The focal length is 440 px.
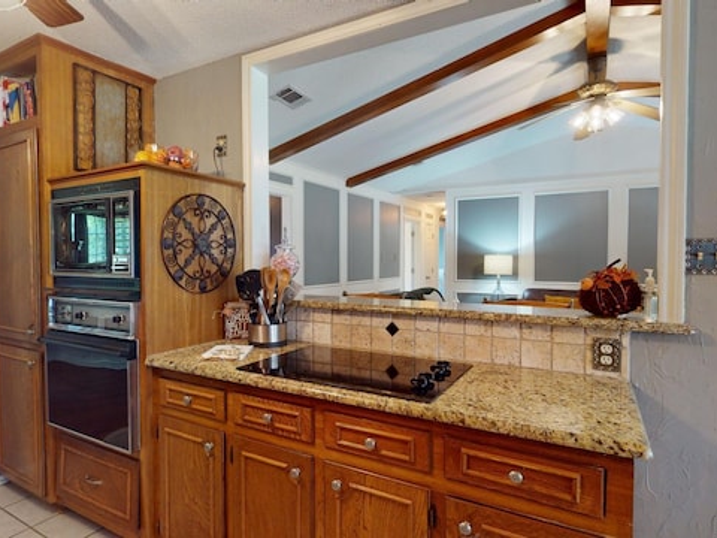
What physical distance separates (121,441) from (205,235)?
96 cm

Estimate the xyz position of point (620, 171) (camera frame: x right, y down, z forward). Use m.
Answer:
(3.50, -1.32, 6.28)

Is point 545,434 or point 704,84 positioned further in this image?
point 704,84

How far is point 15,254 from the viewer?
7.04ft

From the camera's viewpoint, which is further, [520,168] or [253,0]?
[520,168]

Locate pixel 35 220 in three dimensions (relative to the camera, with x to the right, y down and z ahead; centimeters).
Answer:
(-163, -24, 207)

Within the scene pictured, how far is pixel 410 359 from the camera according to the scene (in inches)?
72.9

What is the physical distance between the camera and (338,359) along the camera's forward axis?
6.03ft

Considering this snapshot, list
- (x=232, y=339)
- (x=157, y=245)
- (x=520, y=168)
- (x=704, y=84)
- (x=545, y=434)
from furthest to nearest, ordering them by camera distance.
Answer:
1. (x=520, y=168)
2. (x=232, y=339)
3. (x=157, y=245)
4. (x=704, y=84)
5. (x=545, y=434)

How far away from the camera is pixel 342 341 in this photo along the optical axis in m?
2.07

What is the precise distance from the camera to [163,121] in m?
2.52

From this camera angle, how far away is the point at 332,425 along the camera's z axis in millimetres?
1428

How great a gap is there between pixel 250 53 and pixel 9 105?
133 cm

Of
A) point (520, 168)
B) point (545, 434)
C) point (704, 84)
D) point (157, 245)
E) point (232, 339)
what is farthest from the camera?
point (520, 168)

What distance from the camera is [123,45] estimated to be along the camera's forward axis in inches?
83.9

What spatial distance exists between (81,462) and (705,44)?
295 centimetres

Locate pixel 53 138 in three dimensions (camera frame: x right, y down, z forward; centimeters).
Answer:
(-152, -65, 206)

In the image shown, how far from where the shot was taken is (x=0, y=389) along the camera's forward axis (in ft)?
7.43

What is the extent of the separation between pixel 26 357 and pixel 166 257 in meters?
1.07

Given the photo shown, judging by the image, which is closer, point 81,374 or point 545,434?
point 545,434

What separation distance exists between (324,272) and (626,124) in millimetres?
4389

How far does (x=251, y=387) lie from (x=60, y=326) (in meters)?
1.11

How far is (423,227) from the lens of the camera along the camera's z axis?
955 centimetres
